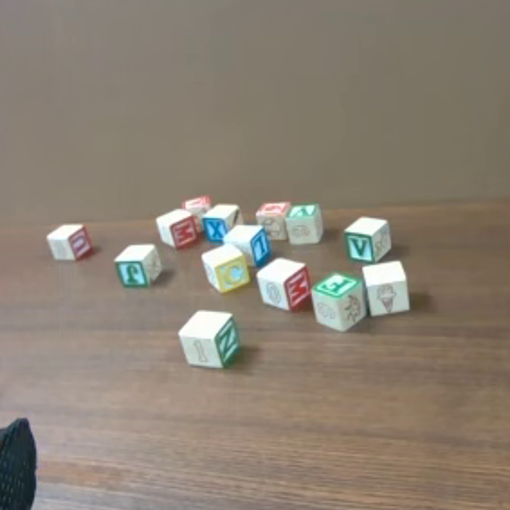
Q: If I exchange the positions of the cat cube at (336, 296) and the neighbour cube at (224, 262), which way does the neighbour cube at (224, 262) travel in this photo, left or right?
[1] right
[2] left
A: 1
Q: Splitting the image down the middle and listing items per half, on which half's list, right or left, does the cat cube at (336, 296) appear?
[1] left
[2] right
A: 2
